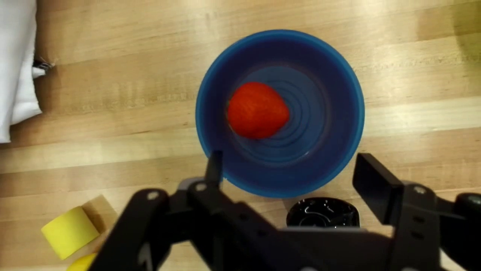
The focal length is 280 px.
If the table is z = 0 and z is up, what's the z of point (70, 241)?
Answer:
0.034m
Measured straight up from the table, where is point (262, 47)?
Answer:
0.049m
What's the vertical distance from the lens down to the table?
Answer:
0.266m
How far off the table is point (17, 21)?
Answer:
0.029m
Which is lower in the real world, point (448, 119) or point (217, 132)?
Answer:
point (448, 119)
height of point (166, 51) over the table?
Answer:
0.000m
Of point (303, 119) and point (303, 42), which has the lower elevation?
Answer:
point (303, 119)
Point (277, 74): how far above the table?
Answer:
0.023m
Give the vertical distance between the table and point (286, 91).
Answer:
0.023m
